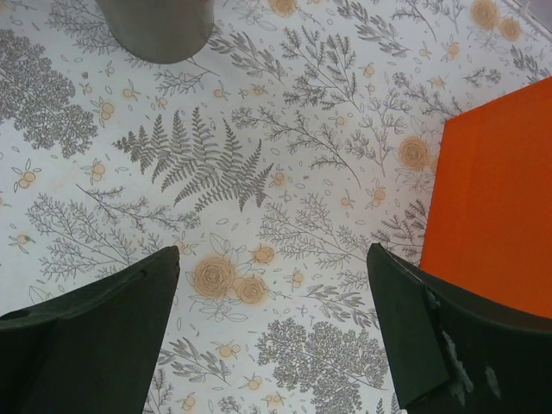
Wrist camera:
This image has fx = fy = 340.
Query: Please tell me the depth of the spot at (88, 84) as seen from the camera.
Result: Roughly 32.4 cm
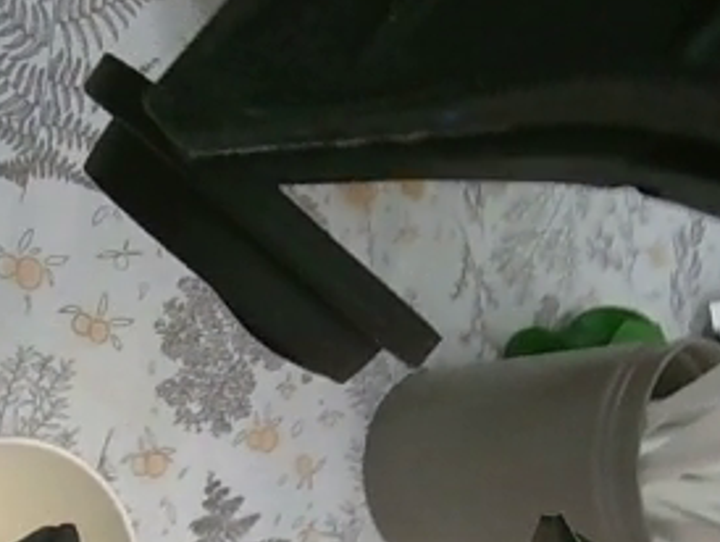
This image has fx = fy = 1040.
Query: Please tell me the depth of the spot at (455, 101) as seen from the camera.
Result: Roughly 16.1 cm
